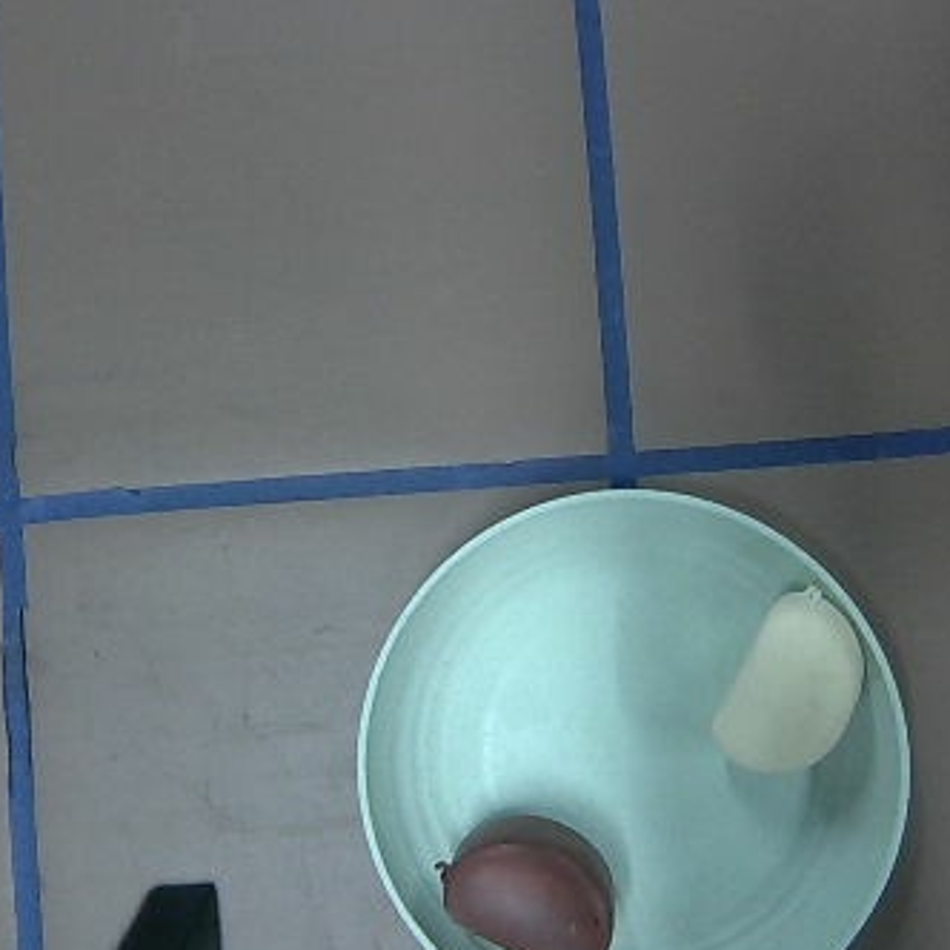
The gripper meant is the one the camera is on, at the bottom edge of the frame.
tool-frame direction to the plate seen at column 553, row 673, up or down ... down
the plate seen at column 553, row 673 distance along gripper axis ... 13.5 inches
